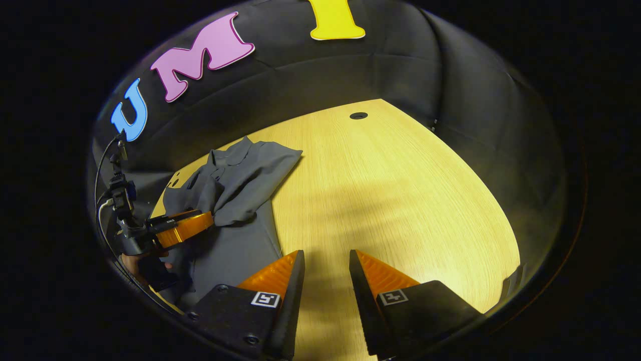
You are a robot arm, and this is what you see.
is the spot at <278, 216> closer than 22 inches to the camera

yes

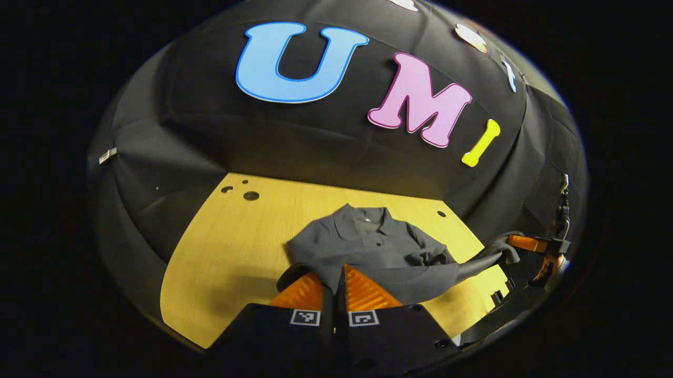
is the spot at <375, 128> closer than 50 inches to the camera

yes

